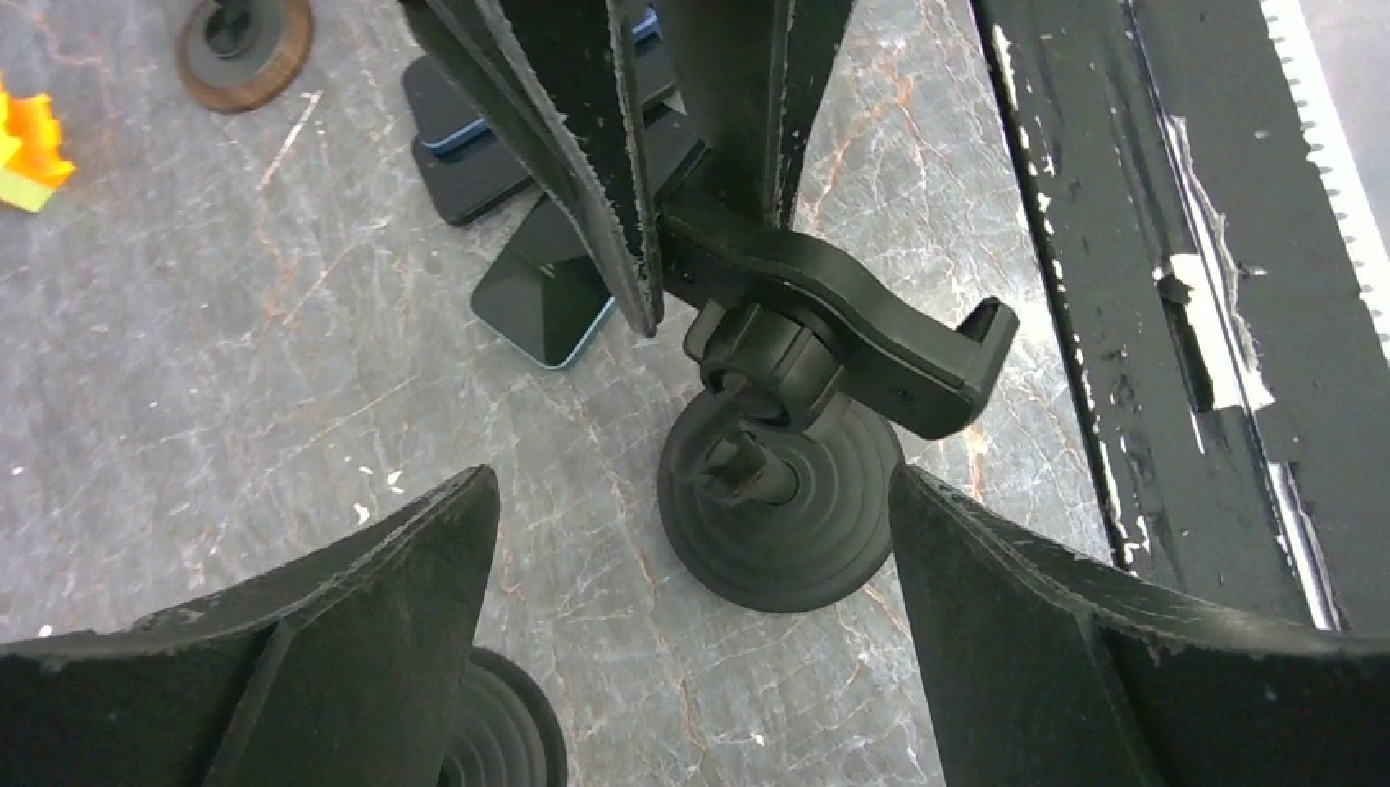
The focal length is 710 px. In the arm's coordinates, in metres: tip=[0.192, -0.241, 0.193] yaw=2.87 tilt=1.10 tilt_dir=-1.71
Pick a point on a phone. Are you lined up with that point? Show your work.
Phone: pixel (543, 302)
Where the gripper would land if lowered vertically: (796, 511)
Error right in the picture ~ -0.124 m
Error up in the picture ~ 0.106 m
Picture right, in the arm's axes = (cos(yaw), sin(yaw)) = (cos(2.87), sin(2.87)) = (-0.963, 0.268)
Picture up, in the arm's axes = (-sin(yaw), cos(yaw)) = (-0.268, -0.963)
Move = error right * picture right + error up * picture up = -0.124 * (-0.963, 0.268) + 0.106 * (-0.268, -0.963) = (0.091, -0.135) m
Target = tip + move = (0.192, -0.241) + (0.091, -0.135) = (0.283, -0.376) m
Distance to move = sqrt(0.091**2 + (-0.135)**2) = 0.163 m
Lined up (within 0.02 m)? 0.163 >= 0.02, so no
